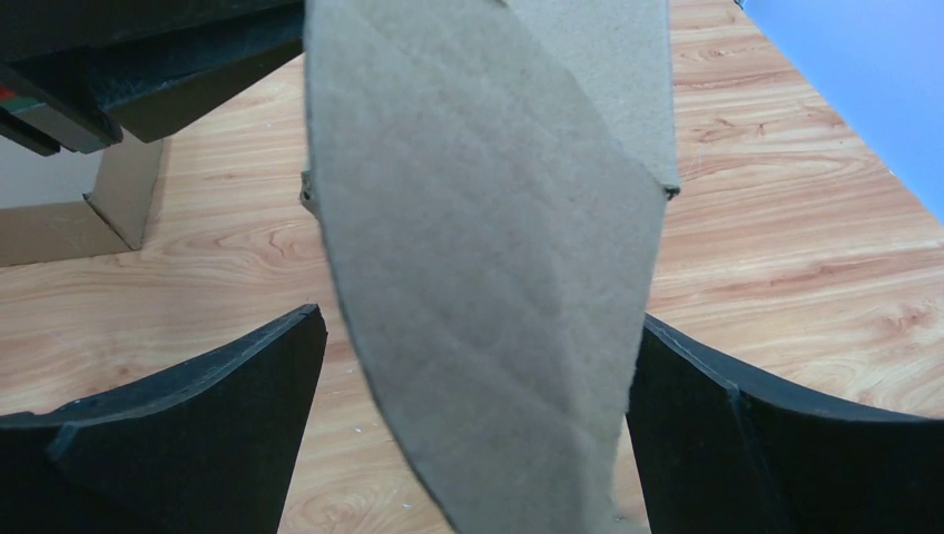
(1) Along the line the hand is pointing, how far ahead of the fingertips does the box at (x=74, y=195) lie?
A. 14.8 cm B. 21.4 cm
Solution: A
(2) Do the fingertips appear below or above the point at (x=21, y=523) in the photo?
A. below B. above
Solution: B
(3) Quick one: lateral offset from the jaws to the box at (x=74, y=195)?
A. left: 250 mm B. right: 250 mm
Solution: A
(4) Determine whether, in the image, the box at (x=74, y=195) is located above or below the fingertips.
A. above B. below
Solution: A
